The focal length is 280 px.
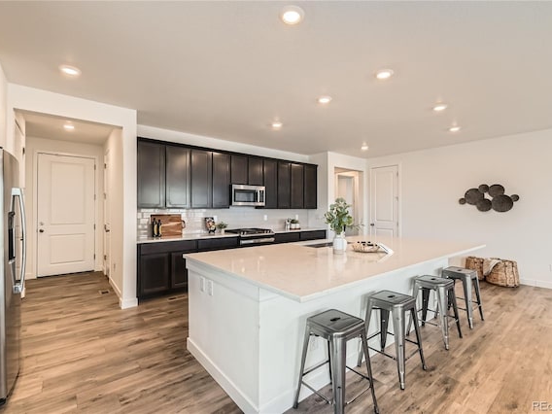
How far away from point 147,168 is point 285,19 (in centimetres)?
298

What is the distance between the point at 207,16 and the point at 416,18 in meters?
1.34

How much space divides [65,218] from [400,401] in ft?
19.7

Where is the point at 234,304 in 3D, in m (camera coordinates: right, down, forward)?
(-0.28, 0.66, 1.92)

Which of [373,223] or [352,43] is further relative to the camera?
[373,223]

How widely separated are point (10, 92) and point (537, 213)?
714 cm

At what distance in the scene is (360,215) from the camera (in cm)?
699

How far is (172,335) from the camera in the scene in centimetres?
285

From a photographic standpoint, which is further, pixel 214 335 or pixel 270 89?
pixel 270 89

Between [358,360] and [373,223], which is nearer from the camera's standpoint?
[358,360]

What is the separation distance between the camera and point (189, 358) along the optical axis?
2.43 metres

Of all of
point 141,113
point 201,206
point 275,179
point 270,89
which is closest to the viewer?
point 270,89

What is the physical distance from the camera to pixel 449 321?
315 cm

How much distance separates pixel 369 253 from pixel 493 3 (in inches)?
76.7

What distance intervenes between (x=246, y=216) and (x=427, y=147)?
3872 millimetres

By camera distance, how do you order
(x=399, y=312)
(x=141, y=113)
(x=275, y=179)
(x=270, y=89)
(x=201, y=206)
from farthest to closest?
(x=275, y=179), (x=201, y=206), (x=141, y=113), (x=270, y=89), (x=399, y=312)

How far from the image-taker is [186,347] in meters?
2.60

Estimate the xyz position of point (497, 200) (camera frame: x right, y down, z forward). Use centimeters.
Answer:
(385, -11, 479)

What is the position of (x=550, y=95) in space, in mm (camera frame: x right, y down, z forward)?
(3006, -1219, 2995)

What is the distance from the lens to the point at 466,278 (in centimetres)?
297

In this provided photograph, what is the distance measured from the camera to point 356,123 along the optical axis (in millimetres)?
4042

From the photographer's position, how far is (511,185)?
467 cm

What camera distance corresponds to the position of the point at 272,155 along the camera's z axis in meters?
5.99
